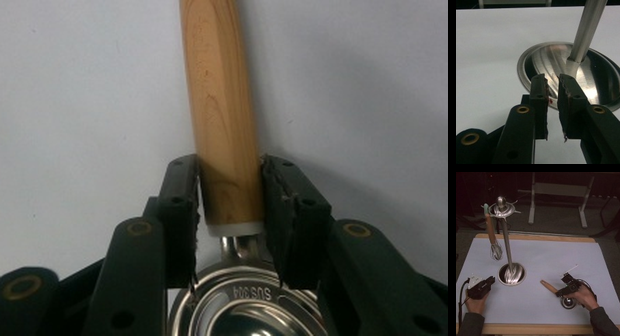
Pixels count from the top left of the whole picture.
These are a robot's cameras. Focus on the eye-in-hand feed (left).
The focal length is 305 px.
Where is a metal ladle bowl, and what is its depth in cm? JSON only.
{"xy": [247, 308], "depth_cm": 8.9}
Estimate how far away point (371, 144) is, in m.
0.10
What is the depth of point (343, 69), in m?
0.11
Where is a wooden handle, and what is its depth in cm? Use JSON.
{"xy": [220, 105], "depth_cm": 9.3}
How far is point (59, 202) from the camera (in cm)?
14.5
